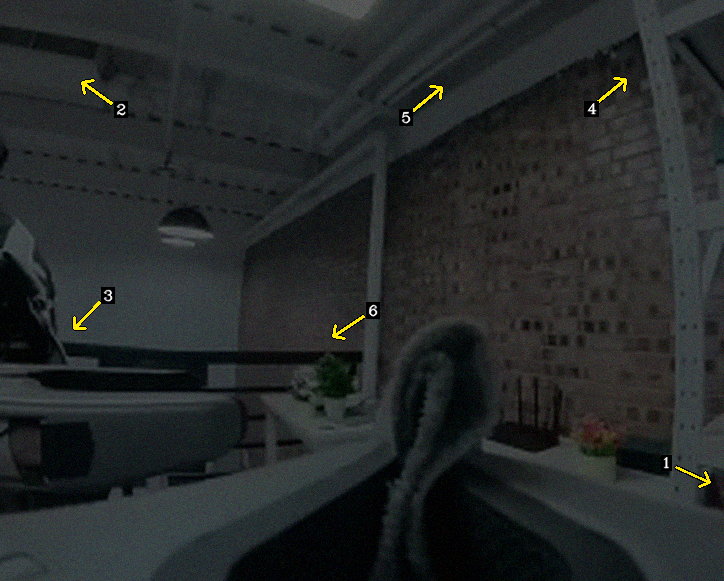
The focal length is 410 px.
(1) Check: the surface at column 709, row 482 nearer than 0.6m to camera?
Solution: No
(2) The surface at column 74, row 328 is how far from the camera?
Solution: 4.72m
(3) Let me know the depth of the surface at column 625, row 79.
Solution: 1.27m
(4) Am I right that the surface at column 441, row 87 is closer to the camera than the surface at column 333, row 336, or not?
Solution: Yes
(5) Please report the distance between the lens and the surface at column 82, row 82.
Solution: 2.38m
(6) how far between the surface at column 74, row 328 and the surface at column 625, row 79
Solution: 5.93m
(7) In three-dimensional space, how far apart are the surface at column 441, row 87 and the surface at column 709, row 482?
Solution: 2.64m
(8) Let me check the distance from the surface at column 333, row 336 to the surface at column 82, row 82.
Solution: 2.78m
